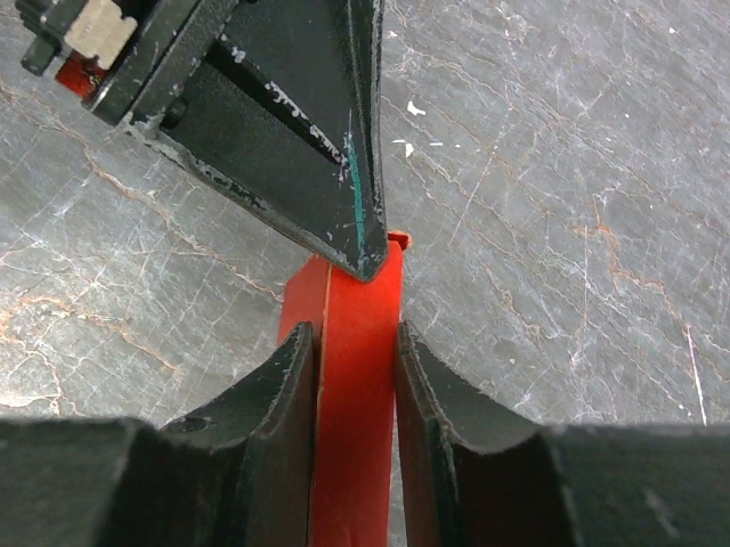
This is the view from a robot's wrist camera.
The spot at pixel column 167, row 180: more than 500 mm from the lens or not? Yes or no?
No
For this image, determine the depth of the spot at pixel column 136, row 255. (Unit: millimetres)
205 mm, roughly.
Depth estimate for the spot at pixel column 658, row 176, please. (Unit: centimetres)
Estimated at 31.9 cm.
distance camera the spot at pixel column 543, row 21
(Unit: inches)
12.5 in, roughly.
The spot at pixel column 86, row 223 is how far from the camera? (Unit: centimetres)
Approximately 20.2 cm.
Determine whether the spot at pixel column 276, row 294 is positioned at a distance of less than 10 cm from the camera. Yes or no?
No
